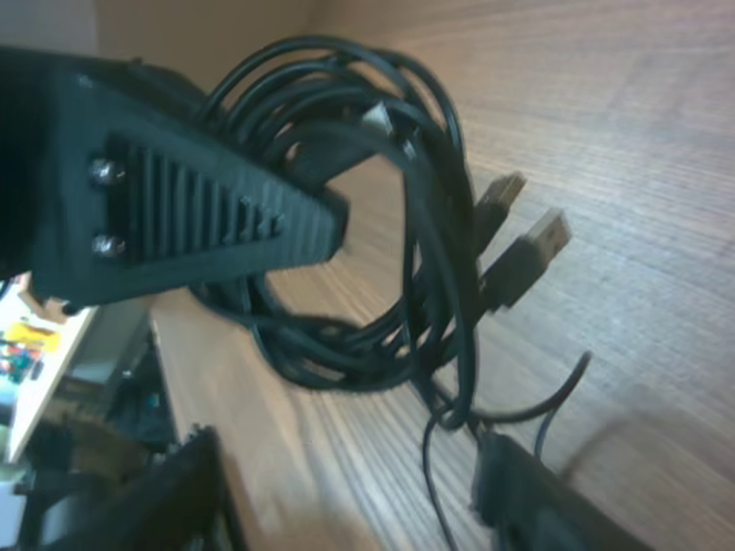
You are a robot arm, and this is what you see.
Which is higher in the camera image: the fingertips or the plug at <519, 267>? In the camera image, the plug at <519, 267> appears higher than the fingertips.
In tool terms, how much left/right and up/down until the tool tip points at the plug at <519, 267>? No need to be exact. Move the gripper 46 mm to the right and 15 mm up.
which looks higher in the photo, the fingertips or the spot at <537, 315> In the photo, the spot at <537, 315> appears higher than the fingertips.
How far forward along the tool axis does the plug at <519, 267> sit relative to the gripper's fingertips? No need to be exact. The plug at <519, 267>: 57 mm.
